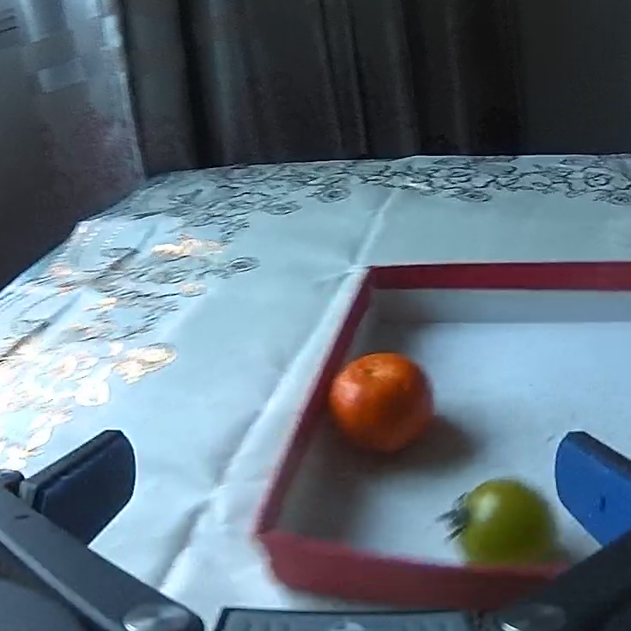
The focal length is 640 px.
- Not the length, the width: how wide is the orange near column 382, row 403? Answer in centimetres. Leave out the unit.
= 4.2
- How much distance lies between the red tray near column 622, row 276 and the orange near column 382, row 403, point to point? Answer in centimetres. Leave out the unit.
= 15.7
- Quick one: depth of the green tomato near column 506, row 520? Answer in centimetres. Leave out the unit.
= 19.2
